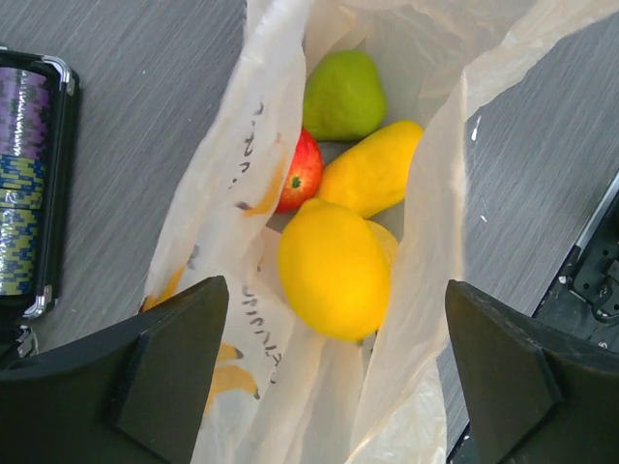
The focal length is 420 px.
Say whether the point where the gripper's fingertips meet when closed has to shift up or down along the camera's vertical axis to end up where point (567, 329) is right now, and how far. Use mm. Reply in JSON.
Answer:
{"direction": "down", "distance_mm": 80}

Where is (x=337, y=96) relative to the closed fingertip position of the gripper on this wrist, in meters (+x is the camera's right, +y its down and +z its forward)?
(0.014, -0.126, 0.181)

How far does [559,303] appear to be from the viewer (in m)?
0.40

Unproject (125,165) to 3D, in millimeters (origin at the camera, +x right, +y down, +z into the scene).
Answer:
(-161, -58, 381)

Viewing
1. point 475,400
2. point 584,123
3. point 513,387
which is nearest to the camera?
point 513,387

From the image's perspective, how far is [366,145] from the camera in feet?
1.07

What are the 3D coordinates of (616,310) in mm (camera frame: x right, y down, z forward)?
(312, 80, 398)

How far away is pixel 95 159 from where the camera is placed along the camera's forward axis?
0.38 meters

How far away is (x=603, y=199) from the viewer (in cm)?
40.9

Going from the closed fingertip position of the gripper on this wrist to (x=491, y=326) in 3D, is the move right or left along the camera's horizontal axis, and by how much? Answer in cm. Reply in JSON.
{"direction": "right", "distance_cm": 3.6}

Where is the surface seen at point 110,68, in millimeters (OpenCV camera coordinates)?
(-175, -145, 382)

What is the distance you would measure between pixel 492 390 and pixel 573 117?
0.42 m

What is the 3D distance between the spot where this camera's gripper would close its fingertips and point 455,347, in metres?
0.05

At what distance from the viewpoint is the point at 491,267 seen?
0.40 m

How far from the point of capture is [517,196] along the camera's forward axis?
403 millimetres

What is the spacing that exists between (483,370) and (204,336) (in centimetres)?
7.9

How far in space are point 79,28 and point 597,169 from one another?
514 millimetres

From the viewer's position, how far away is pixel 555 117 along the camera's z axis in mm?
408

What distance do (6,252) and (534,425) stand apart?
0.38 meters

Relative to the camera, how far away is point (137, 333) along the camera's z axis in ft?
0.30

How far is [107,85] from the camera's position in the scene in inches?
15.04

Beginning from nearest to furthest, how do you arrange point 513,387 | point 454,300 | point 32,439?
1. point 32,439
2. point 513,387
3. point 454,300

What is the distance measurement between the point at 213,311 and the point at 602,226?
0.43m

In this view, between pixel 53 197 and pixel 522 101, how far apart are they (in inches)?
17.19

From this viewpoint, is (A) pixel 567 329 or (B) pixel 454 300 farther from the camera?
(A) pixel 567 329

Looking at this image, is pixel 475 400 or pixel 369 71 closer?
pixel 475 400

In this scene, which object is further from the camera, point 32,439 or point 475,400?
point 475,400
